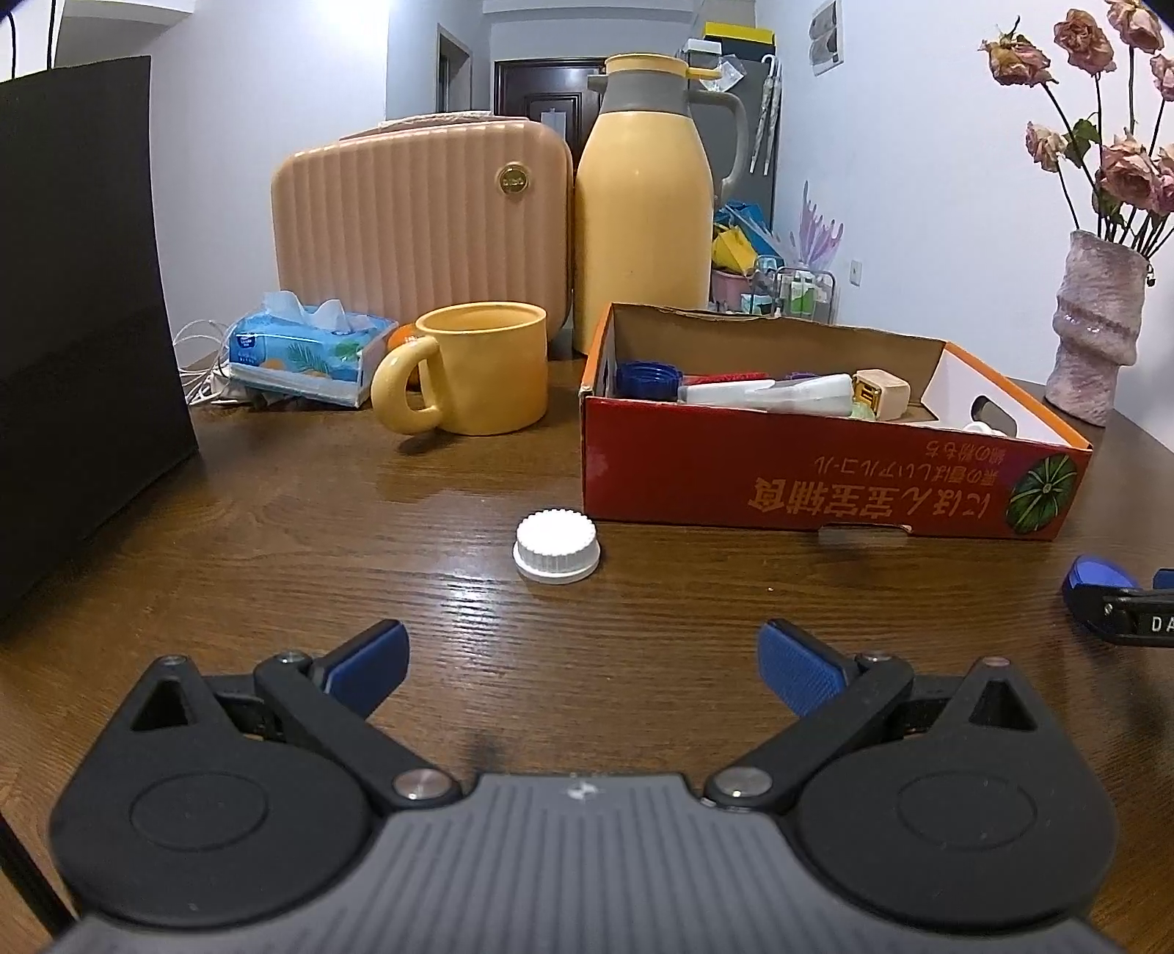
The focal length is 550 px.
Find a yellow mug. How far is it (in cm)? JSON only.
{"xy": [478, 378], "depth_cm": 35.8}
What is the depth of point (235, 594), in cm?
23.1
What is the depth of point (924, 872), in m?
0.038
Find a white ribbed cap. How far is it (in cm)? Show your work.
Location: (556, 547)
Endpoints: (513, 546), (600, 546)
Size in pixels = 600 − 513 = 87 px
Real size ≈ 4.0 cm
Distance from the camera = focal length × real size / size in pixels = 550 × 4.0 / 87 = 25.3 cm
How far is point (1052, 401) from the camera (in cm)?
52.5
